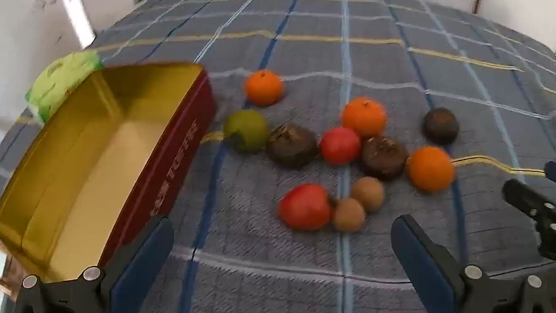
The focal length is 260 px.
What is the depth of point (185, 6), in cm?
53.7
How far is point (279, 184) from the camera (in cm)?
20.2
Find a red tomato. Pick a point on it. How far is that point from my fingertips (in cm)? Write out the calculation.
Where the fingertips would meet: at (281, 209), depth ≈ 13.1 cm
Red tomato: at (304, 208), depth ≈ 16.2 cm
Forward = object depth - fingertip depth = 16.2 - 13.1 = 3.1 cm
Right of the fingertips ≈ 1.4 cm
Down from the fingertips ≈ 0.8 cm
Straight-line distance = sqrt(forward^2 + right^2 + down^2) = sqrt(3.1^2 + 1.4^2 + 0.8^2) = 3.5 cm
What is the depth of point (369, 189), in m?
0.173
